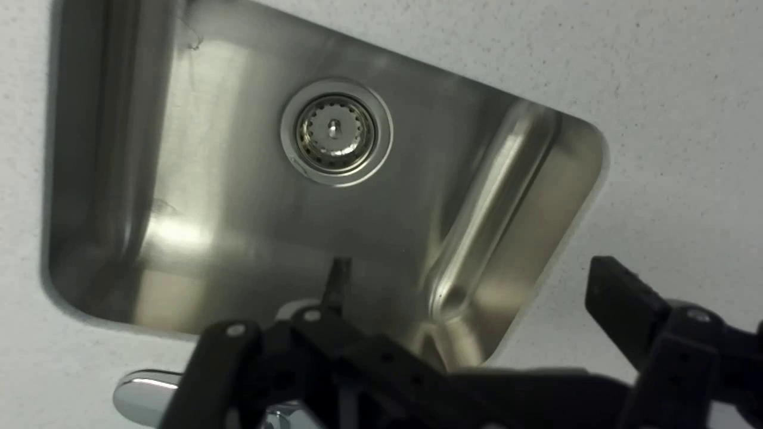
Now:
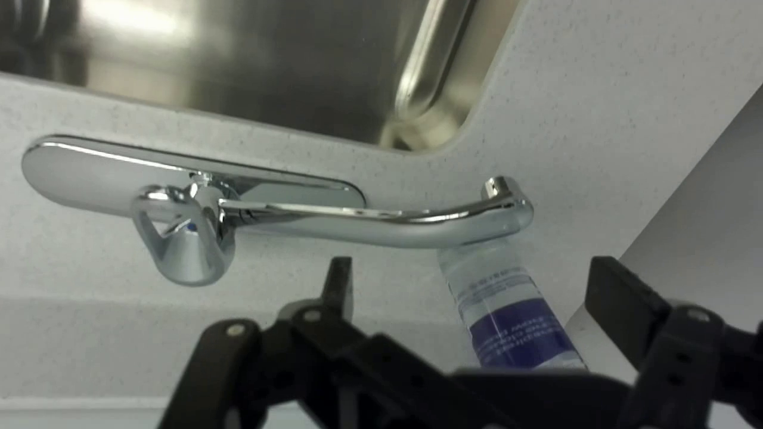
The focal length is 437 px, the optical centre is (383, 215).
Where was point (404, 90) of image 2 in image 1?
[437, 295]
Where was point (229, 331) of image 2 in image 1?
on the gripper
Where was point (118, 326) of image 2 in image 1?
out of view
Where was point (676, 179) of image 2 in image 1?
hidden
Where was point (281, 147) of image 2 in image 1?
hidden
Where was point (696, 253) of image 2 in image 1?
out of view
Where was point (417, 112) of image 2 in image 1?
[448, 317]
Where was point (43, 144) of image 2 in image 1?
[134, 380]
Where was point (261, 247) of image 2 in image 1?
out of view
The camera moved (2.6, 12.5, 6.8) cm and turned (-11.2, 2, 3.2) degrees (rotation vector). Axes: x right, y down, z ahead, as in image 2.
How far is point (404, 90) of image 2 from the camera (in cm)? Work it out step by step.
In image 1: (437, 295)
Lens distortion: small
Without the rotation = (437, 295) rotated by (11.2, -2, -3.2) degrees = (423, 206)
Disparity in y = 206 - 90 = 116 px
Pixels from centre = 206 - 215 = -9 px
Depth = (focal length * move down - pixels from centre * move ahead) / disparity = (437 * 12.5 - (-9) * 6.8) / 116 = (5462.5 - (-61.2)) / 116 = 5523.7 / 116 = 47.6 cm
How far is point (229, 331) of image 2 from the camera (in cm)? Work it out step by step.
In image 1: it moves with the camera, so can't triangulate
Depth by eye: about 10.6 cm
